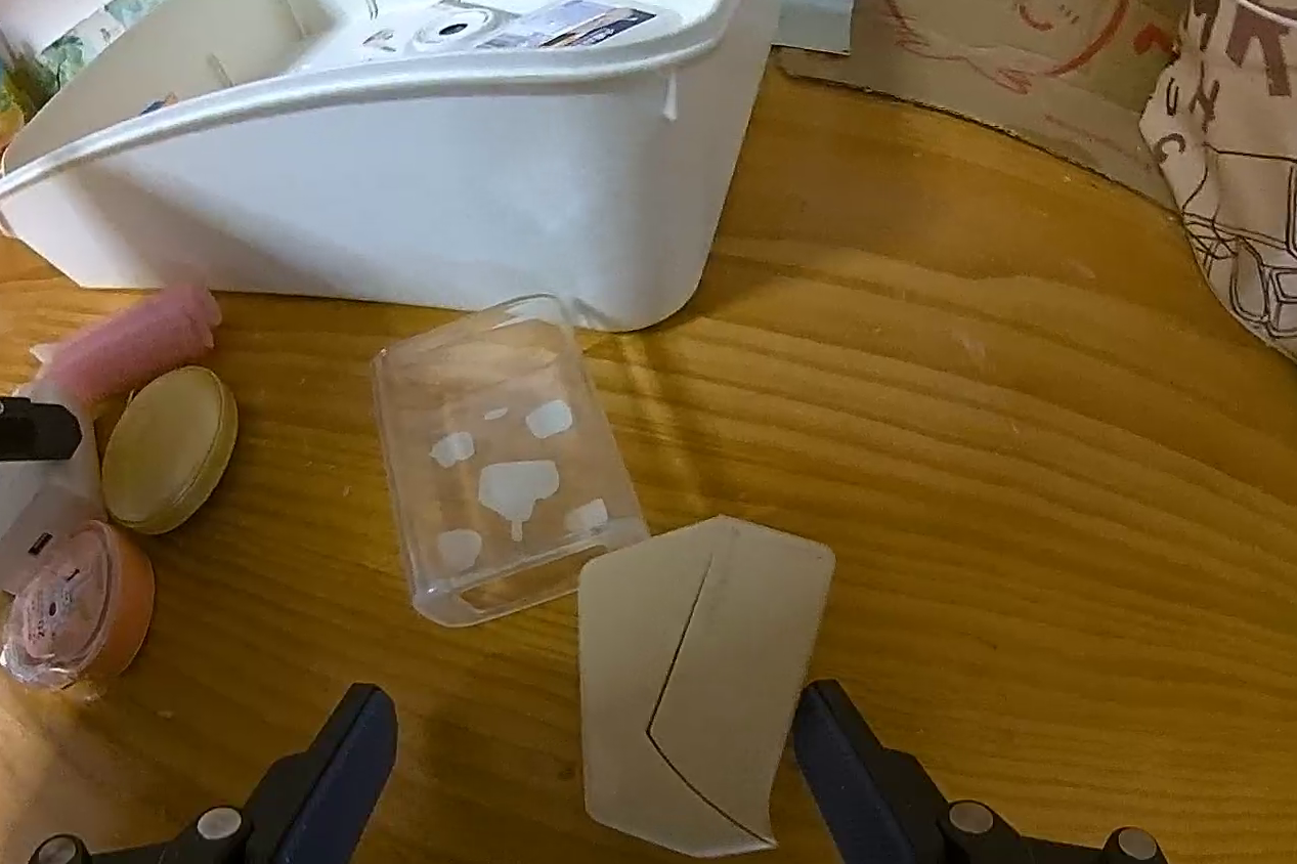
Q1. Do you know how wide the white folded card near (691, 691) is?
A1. About 4 cm, judging by the image.

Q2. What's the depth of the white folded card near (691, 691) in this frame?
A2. Maybe 10 cm.

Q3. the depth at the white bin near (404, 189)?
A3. Looks like 12 cm.

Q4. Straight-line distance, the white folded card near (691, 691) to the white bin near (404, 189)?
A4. Looks like 12 cm.

